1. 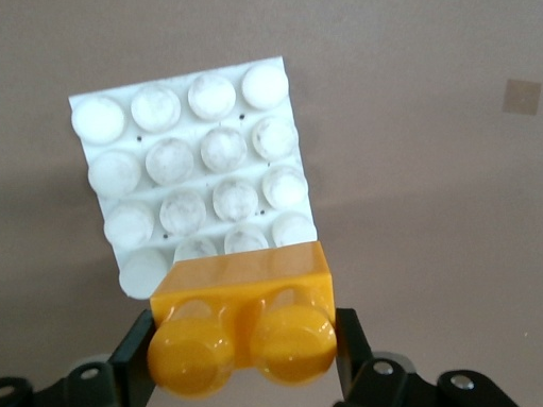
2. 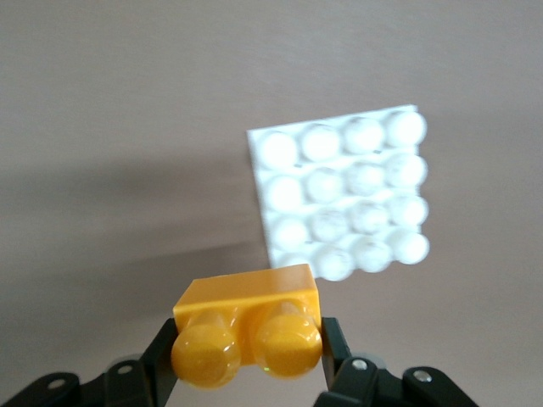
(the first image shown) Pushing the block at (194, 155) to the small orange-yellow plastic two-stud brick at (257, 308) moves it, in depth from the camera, closer
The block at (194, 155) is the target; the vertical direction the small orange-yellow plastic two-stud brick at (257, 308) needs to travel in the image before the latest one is up.
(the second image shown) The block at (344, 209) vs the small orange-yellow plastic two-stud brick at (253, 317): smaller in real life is the small orange-yellow plastic two-stud brick.
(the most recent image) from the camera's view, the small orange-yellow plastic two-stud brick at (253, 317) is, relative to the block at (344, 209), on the left.
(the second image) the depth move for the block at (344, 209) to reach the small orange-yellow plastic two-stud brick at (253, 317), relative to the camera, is closer
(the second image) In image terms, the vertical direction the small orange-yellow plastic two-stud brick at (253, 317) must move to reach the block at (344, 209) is up.
